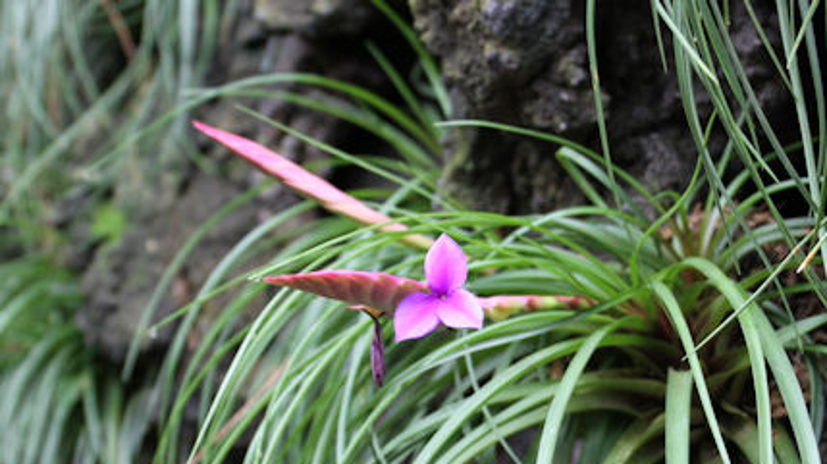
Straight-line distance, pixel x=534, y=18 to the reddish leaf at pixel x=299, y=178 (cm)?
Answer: Approximately 17.0 centimetres
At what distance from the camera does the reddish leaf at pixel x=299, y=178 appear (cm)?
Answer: Approximately 62.0 centimetres
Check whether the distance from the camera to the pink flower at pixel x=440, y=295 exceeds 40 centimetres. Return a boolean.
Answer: True
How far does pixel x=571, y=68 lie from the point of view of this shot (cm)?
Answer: Approximately 72.9 centimetres
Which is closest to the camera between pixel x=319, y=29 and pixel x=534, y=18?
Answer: Pixel x=534, y=18
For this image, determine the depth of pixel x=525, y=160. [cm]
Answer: Approximately 79.4 centimetres
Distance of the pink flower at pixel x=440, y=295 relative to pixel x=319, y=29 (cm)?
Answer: Approximately 43.2 centimetres
